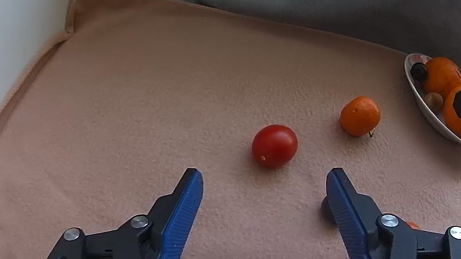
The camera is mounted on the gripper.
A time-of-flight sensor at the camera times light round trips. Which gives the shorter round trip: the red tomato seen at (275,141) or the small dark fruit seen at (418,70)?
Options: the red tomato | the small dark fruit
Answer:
the red tomato
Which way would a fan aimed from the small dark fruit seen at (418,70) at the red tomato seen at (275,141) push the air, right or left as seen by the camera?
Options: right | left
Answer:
left
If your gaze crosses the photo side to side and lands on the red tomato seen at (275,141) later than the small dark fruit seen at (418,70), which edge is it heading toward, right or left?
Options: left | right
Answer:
left
